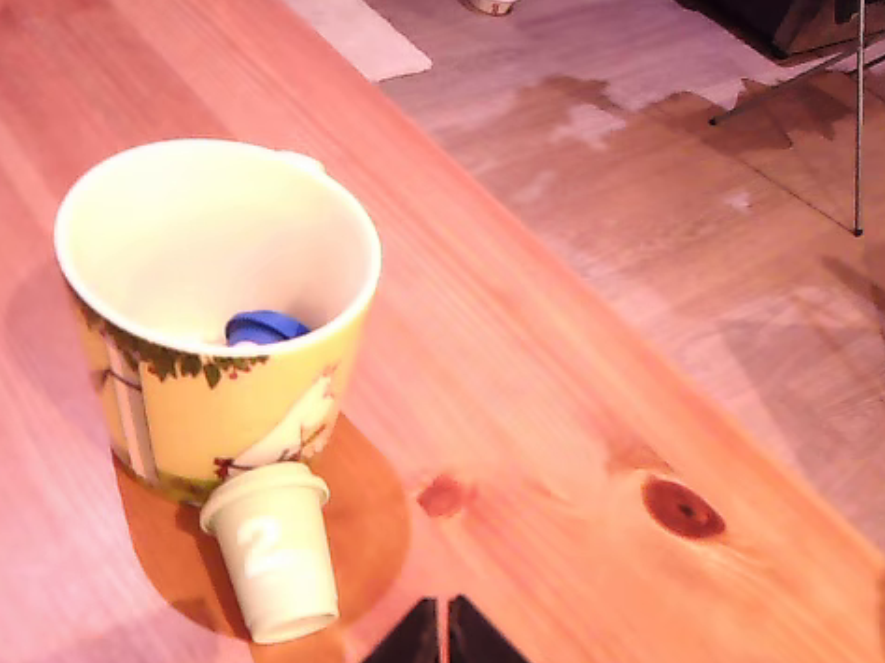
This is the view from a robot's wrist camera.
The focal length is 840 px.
**Question:** Would someone be mistaken to describe the yellow-green coffee cup as smaller than the pale cream coffee capsule @ 273,550?
**Answer:** yes

**Question:** If the image centre were the origin and the x-axis pointed right, would the yellow-green coffee cup's x value be positive or negative?
**Answer:** negative

